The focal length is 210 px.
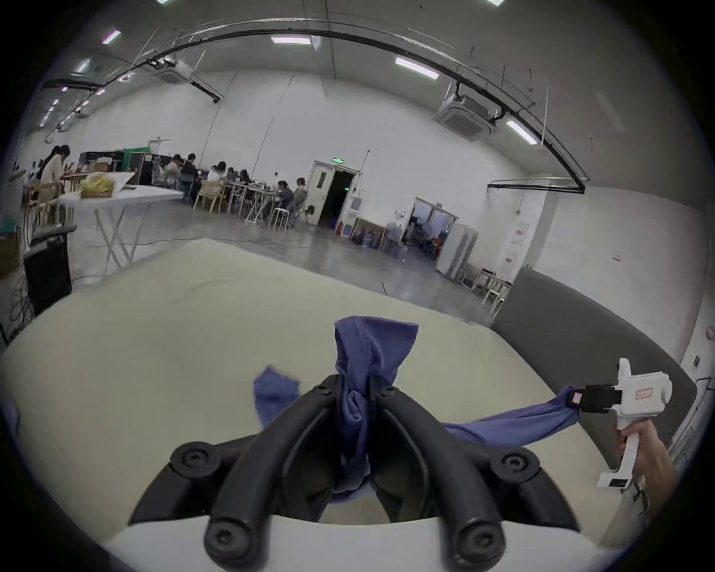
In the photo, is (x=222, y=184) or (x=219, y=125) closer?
(x=222, y=184)

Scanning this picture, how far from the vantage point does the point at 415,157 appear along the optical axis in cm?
609.9

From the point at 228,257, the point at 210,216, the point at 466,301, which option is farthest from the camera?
the point at 466,301

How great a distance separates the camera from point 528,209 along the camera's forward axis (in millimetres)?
6078

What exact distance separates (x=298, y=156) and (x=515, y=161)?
816.5 cm

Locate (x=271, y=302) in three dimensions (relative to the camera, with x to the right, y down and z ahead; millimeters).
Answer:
(-296, 55, 686)

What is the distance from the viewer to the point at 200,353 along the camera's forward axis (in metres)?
0.37

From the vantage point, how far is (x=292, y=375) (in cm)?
43.6

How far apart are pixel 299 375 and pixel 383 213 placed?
272.73 inches

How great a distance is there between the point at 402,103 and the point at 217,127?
21.674 feet

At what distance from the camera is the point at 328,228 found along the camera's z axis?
23.175 ft

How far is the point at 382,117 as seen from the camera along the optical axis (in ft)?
18.12

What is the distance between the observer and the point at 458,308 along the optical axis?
3.70 meters

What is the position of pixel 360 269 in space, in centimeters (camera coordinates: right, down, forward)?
(4.8, -30.3, 372.2)

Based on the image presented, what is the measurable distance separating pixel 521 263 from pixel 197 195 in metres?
10.32

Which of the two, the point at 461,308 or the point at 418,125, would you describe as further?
the point at 418,125

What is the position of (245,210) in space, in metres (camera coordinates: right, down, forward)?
(-2.873, -1.978, 4.739)

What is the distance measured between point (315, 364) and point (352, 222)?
21.591 feet

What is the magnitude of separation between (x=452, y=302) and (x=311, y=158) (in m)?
6.01

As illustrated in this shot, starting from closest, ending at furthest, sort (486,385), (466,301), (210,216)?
(486,385), (210,216), (466,301)

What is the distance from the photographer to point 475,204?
6.72 meters

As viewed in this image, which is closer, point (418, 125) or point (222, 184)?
point (222, 184)

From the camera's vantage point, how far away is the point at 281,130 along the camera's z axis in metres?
5.51
